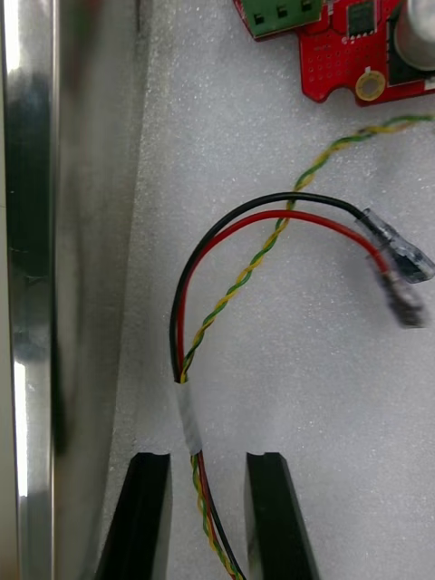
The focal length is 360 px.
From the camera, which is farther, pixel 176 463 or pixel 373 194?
pixel 176 463

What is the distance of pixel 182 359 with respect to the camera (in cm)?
10.6

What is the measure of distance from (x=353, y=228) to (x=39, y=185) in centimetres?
7.6

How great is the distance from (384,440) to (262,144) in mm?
93

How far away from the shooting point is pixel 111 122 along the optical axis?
8.6 cm

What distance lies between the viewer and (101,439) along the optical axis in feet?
0.372

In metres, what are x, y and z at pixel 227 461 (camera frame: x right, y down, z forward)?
(0.006, 0.055, 0.115)

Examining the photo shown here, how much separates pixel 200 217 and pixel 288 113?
3.4 centimetres

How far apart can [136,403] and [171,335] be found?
28 millimetres

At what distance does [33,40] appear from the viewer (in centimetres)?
6.7

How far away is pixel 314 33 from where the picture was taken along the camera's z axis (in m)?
0.080

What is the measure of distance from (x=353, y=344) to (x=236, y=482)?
0.195 ft

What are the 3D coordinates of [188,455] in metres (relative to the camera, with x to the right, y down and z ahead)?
(-0.007, 0.054, 0.116)

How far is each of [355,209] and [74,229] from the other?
67 mm

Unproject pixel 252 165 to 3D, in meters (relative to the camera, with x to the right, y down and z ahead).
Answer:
(0.011, -0.032, 0.092)

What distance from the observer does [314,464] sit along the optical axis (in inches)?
4.40

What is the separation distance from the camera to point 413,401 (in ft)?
0.338

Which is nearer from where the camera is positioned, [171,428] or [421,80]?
[421,80]

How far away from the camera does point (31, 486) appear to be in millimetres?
94

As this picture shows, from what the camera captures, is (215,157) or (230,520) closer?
(215,157)

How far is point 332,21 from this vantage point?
0.256 feet
